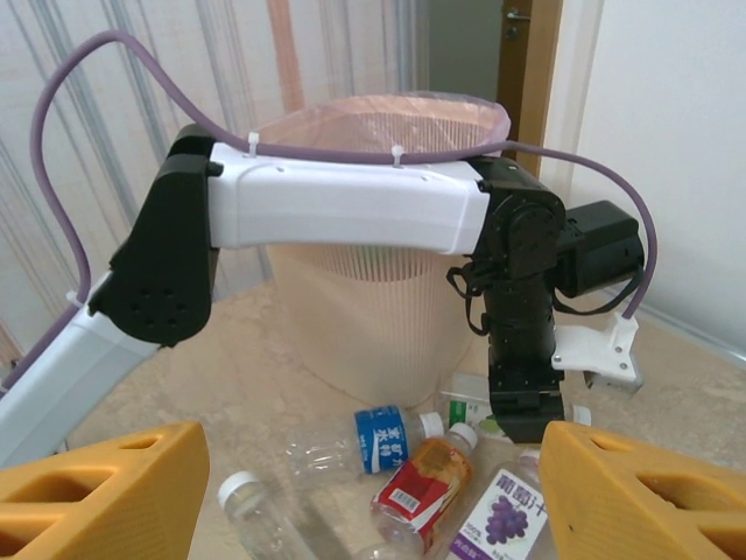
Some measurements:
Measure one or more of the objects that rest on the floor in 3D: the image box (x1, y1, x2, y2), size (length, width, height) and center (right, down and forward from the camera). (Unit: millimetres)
clear plastic bottle: [287, 406, 444, 488]; [169, 69, 62]; [-14, 168, 483] mm

